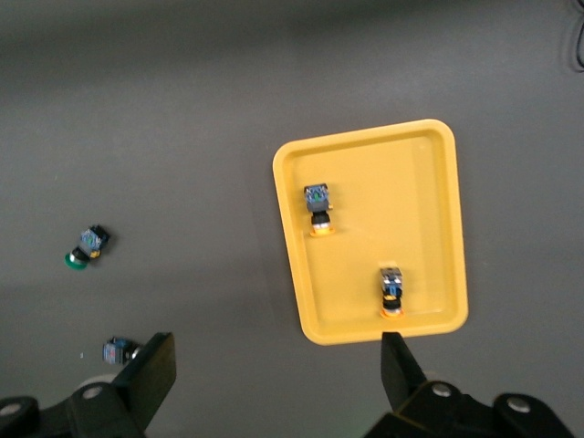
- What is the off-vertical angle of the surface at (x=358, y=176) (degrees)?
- 89 degrees
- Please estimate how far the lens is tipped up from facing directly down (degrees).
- 14 degrees
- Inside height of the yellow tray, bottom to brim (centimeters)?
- 2.8 centimetres
